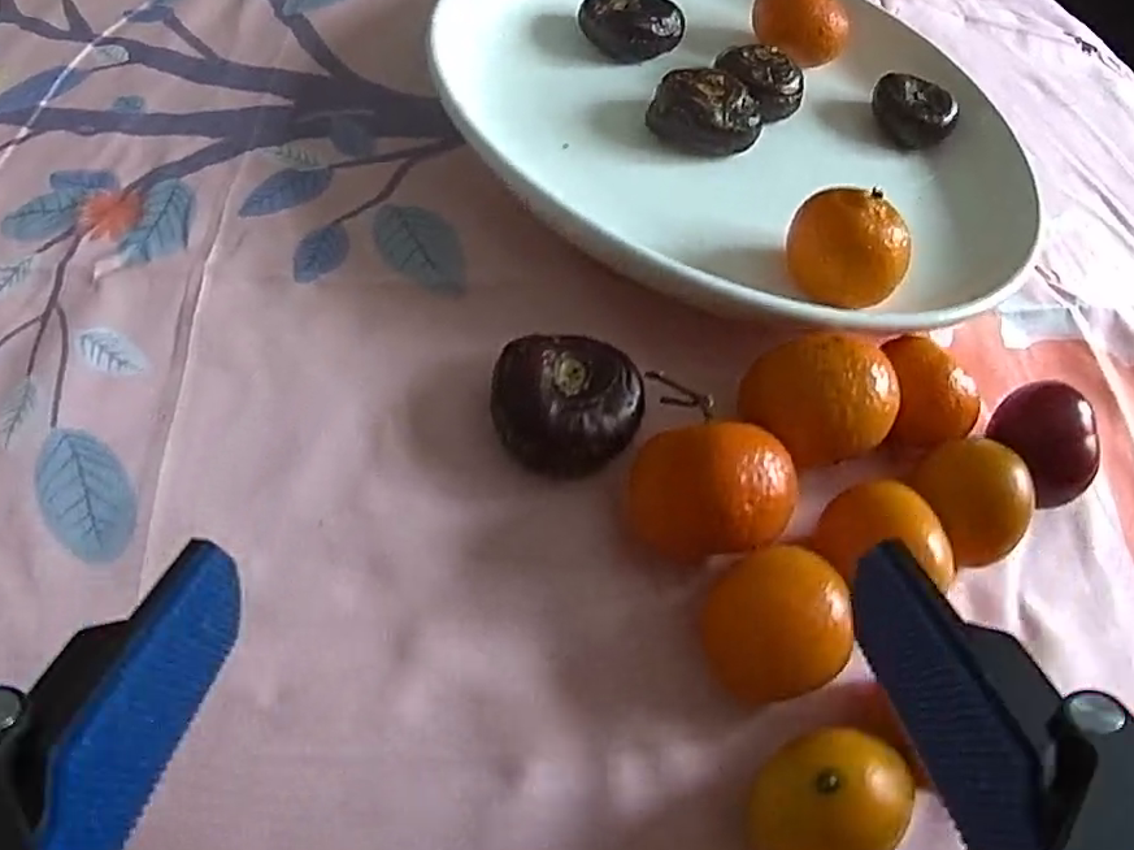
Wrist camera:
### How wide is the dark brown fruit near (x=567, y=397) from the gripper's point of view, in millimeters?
Around 40 mm

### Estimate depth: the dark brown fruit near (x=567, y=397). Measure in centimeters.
Around 20.3 cm

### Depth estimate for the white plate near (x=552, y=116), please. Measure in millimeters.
Around 296 mm

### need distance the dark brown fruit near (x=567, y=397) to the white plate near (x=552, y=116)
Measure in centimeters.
Around 13.4 cm

